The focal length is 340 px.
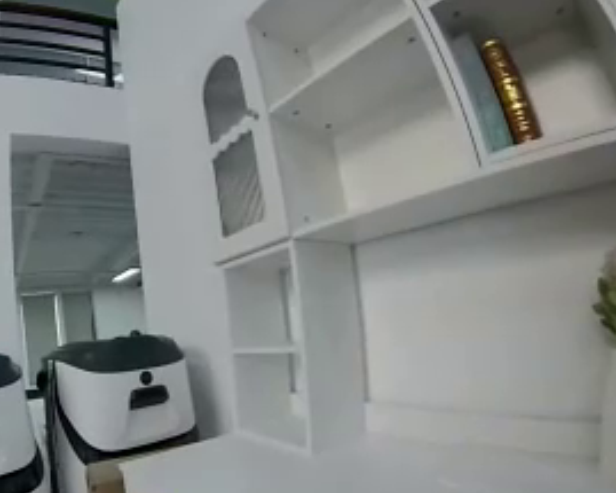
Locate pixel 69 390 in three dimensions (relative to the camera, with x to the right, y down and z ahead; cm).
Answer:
(-83.4, 50.7, 96.3)

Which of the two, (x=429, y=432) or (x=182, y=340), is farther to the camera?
(x=182, y=340)

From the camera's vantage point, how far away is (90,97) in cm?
199.9

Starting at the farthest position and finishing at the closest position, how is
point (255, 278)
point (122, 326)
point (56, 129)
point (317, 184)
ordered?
point (122, 326) → point (56, 129) → point (255, 278) → point (317, 184)

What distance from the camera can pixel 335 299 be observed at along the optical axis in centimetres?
89.8

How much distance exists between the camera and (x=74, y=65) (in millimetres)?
2143

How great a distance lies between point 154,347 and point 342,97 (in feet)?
3.387

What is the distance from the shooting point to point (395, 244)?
0.939 meters

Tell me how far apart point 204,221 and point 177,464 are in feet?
3.461

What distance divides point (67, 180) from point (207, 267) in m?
2.077

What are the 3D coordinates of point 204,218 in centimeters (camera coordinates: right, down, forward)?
(-43.8, -13.1, 150.1)

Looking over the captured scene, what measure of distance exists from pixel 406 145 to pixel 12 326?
1863 millimetres

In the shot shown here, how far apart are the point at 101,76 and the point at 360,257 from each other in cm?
253.7

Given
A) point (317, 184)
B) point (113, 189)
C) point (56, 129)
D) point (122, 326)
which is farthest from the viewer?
point (122, 326)

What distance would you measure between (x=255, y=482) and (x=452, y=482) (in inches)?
14.92

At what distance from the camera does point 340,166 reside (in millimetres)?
1046

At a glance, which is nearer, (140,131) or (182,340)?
(182,340)

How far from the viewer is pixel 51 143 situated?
1793 mm

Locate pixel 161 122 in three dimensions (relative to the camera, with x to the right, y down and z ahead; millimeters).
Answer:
(-750, -714, 1807)

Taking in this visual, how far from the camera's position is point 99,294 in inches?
162.70

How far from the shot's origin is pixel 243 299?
101.3cm

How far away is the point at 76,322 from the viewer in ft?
12.507

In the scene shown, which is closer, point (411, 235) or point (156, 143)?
point (411, 235)
